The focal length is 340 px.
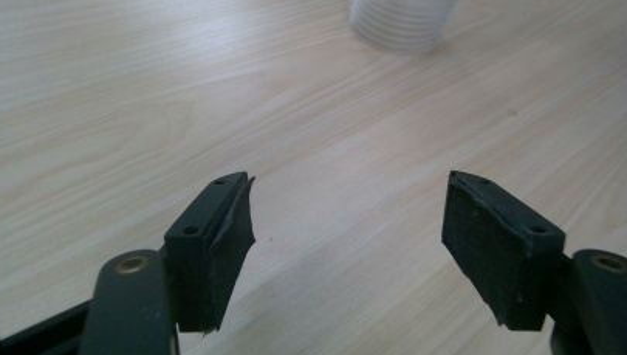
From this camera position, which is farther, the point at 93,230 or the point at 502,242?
the point at 93,230

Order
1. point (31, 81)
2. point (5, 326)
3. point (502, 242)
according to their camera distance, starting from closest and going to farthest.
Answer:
1. point (502, 242)
2. point (5, 326)
3. point (31, 81)

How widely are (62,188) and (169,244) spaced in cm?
12.1

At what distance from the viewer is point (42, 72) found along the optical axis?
190 mm

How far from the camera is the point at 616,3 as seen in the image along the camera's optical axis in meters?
0.31

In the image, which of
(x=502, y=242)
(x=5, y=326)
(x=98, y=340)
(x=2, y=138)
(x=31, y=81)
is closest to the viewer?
(x=98, y=340)

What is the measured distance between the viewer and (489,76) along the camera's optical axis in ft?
0.76

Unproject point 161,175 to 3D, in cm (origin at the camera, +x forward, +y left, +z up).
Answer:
(16.3, 7.3, 0.1)

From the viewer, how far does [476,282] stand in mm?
87

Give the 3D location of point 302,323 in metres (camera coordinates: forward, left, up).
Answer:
(0.135, 0.004, -0.058)

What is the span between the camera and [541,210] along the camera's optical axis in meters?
0.18

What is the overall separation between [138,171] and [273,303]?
0.09 meters

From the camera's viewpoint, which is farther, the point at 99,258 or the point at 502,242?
the point at 99,258

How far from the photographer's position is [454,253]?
0.320ft

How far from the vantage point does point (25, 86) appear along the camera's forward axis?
183 millimetres

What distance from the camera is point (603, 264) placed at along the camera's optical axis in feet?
0.21

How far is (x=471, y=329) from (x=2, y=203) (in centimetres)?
20.9

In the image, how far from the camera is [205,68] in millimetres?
205

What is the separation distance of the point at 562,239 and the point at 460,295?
0.09m

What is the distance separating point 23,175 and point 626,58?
1.347 feet

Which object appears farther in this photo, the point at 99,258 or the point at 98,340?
the point at 99,258

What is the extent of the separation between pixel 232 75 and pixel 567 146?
0.21 metres

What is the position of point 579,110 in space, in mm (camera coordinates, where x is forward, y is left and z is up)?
(224, -180, 45)
